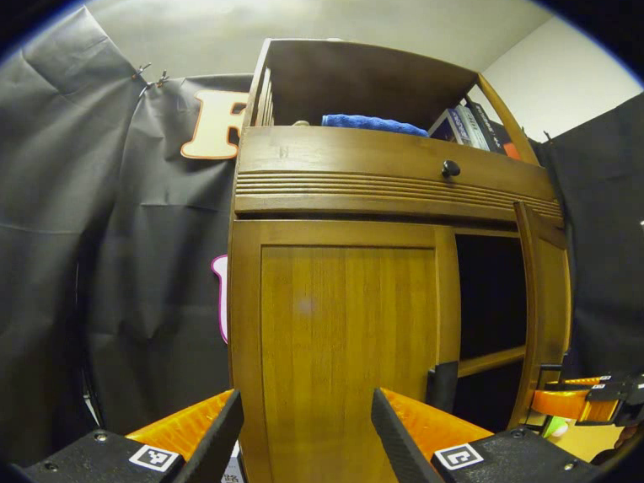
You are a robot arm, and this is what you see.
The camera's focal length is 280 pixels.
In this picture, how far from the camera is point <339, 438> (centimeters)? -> 22.2 centimeters
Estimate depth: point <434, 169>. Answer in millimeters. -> 324 millimeters
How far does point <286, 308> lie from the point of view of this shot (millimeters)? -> 253 millimeters
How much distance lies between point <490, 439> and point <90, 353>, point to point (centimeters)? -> 62.4 centimeters
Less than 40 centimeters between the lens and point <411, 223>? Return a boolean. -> true
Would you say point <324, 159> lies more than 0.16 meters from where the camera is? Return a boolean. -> true
